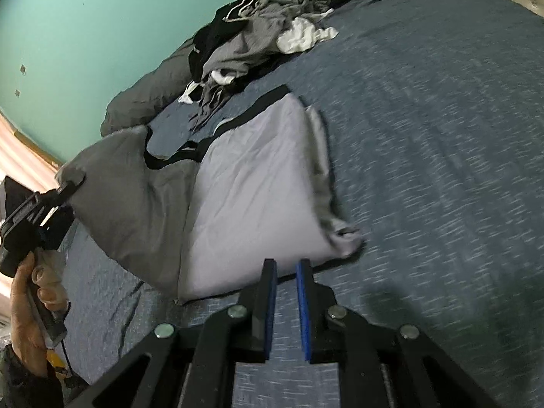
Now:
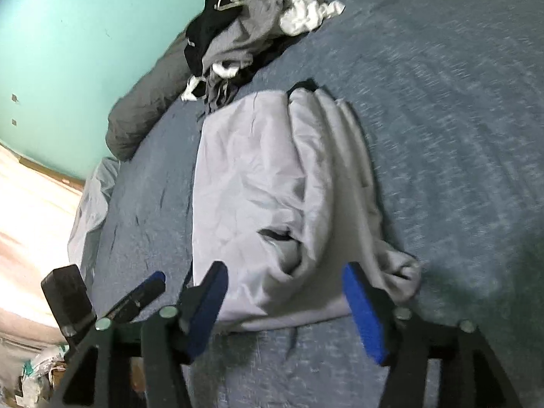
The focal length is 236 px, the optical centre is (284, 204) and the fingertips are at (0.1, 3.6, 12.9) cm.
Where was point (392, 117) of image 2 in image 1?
[355, 121]
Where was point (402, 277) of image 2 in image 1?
[343, 238]
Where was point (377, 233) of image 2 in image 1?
[326, 207]
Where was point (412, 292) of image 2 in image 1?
[351, 252]
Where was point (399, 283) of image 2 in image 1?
[341, 242]
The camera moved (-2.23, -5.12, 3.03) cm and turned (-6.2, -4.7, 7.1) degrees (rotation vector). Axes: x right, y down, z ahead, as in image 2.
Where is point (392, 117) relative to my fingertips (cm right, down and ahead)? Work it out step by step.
In image 1: (355, 121)
Lens distortion: too large to triangulate
Estimated depth ≈ 23.1 cm
Right of the camera ≈ 12.0 cm
Down from the camera ≈ -9.8 cm
From the fingertips = (right, down, depth) − fingertips = (12.0, -9.8, 23.1) − (0.1, 3.6, 12.9) = (11.9, -13.4, 10.2) cm
Between the fingers? no
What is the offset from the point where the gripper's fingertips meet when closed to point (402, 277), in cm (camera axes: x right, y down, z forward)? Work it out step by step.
In image 1: (343, 238)
Lens distortion: too large to triangulate
Estimated depth ≈ 15.8 cm
Right of the camera ≈ 8.9 cm
Down from the camera ≈ 5.5 cm
From the fingertips = (right, down, depth) − fingertips = (8.9, 5.5, 15.8) − (0.1, 3.6, 12.9) = (8.8, 1.9, 2.9) cm
Between the fingers? no
